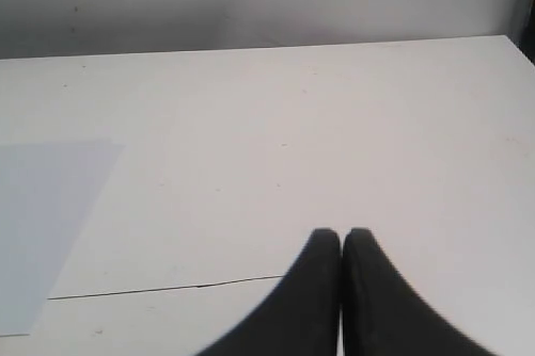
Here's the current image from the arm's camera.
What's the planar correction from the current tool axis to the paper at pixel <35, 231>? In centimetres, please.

Go 22.0 cm left and 12.3 cm down.

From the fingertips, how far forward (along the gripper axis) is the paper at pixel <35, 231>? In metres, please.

That'd be 0.250 m.

